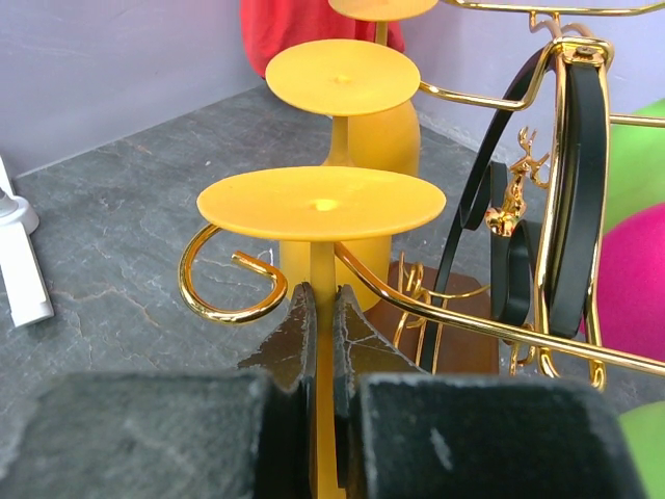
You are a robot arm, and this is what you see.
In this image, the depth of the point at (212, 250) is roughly 47.7cm.
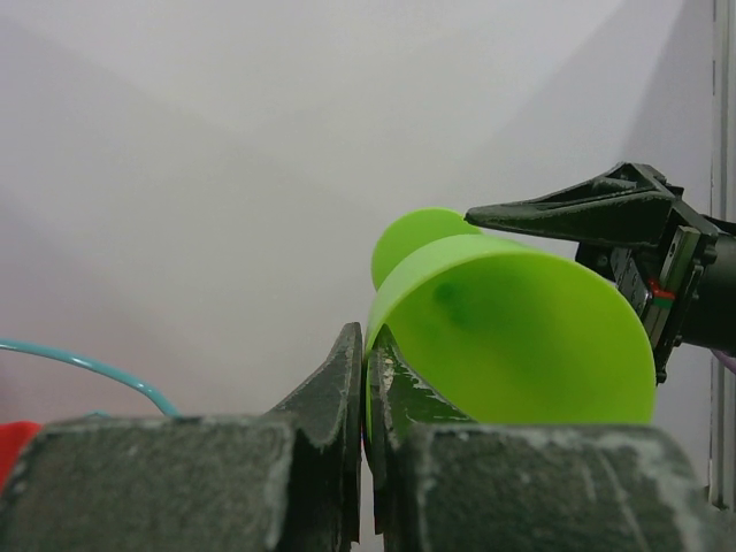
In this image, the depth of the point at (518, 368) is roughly 17.6cm.
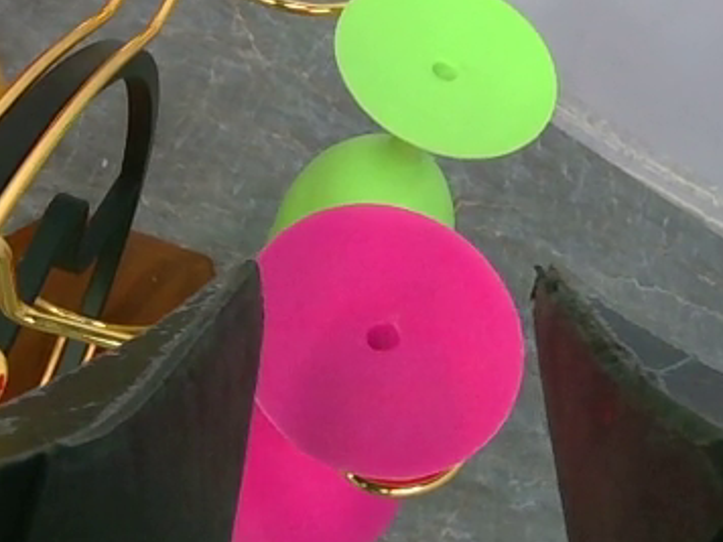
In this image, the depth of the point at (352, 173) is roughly 31.1cm.
